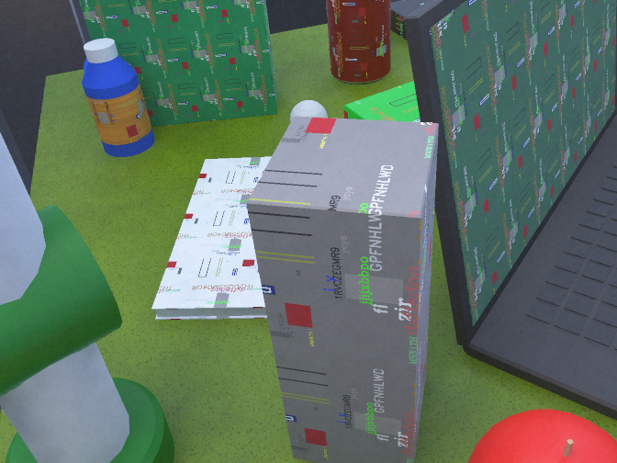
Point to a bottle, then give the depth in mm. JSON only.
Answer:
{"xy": [116, 100], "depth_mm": 613}

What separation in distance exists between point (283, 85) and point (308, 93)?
0.133ft

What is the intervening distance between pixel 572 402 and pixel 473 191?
0.143 meters

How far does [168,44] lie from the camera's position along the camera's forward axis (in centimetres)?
64.2

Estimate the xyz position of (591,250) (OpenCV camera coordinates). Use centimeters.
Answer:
(21.3, 1.4, 46.2)

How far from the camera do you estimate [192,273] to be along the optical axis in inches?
18.91

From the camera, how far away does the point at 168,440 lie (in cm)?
35.7

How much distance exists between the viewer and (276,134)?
0.662 m

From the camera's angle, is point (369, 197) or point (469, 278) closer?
point (369, 197)

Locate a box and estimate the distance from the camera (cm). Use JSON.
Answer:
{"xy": [349, 282], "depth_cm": 25.9}

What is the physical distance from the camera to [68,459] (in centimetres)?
31.5

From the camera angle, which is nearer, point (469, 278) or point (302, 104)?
point (469, 278)

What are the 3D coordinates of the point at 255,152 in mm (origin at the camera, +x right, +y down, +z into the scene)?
(-55, -82, 638)

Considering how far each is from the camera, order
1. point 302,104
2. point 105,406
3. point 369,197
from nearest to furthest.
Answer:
point 369,197, point 105,406, point 302,104

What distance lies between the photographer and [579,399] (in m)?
0.369

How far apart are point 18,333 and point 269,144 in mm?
423

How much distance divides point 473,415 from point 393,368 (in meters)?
0.116

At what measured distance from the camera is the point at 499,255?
41.9cm

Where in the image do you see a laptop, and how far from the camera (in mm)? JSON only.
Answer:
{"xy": [574, 216], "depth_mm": 494}

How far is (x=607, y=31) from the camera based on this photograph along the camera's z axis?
21.32 inches
